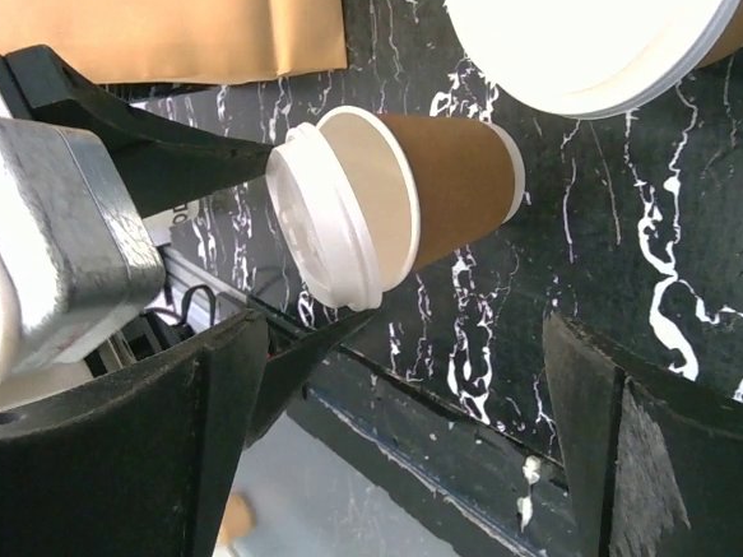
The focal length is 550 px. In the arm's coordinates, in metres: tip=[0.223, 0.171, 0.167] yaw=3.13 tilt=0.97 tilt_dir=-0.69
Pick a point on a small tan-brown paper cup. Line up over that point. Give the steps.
Small tan-brown paper cup: pixel (456, 188)
Going straight down, the gripper lands at: (669, 221)
Gap right in the image: about -0.075 m
Gap up in the image: about 0.012 m
Image right, in the arm's axes = (cos(yaw), sin(yaw)) = (cos(3.13), sin(3.13)) = (-1.000, 0.012)
Image up, in the arm's axes = (-sin(yaw), cos(yaw)) = (-0.012, -1.000)
Move = gap right * image right + gap up * image up = -0.075 * (-1.000, 0.012) + 0.012 * (-0.012, -1.000) = (0.075, -0.013) m
New position = tip + move = (0.223, 0.171) + (0.075, -0.013) = (0.298, 0.158) m
Distance to move = sqrt(0.075^2 + (-0.013)^2) = 0.076 m
Lined up before the move (within 0.02 m)? 0.076 >= 0.02, so no
